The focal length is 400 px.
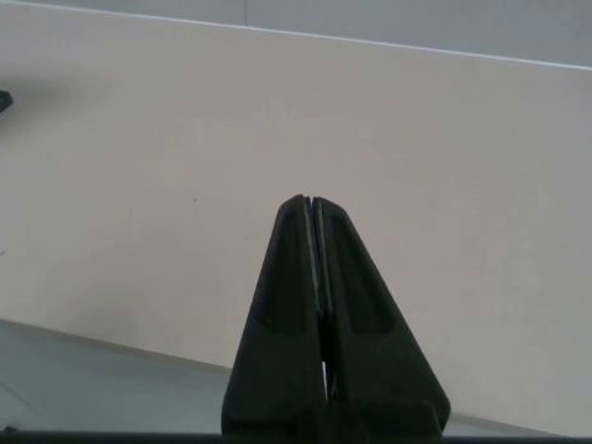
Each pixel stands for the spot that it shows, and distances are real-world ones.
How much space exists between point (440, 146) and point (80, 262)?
39.7cm

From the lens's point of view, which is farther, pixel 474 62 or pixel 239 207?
pixel 474 62

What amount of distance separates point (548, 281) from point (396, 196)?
152 mm

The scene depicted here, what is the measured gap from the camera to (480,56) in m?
0.625

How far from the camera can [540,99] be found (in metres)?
0.551

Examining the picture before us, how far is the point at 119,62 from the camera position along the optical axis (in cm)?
57.2

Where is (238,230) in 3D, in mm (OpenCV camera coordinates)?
(-53, 7, 379)

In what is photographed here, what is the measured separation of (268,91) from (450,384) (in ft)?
1.315

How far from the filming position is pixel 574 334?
1.068 ft

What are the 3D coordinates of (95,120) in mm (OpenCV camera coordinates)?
(-242, -123, 479)

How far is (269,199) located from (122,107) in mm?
244

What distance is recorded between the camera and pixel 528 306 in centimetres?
34.0

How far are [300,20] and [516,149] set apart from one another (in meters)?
0.414

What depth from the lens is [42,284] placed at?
33.6 centimetres

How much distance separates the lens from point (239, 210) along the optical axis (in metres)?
0.393

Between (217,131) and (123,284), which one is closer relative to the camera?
(123,284)

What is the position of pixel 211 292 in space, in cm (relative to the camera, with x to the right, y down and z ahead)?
(-7.0, 5.9, 33.7)

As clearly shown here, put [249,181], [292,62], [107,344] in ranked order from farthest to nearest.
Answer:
[292,62], [249,181], [107,344]

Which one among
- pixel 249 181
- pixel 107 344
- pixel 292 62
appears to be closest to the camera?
pixel 107 344

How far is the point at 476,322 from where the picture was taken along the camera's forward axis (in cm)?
32.9

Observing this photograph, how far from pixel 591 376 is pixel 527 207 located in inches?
6.66

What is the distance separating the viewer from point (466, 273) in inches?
14.10
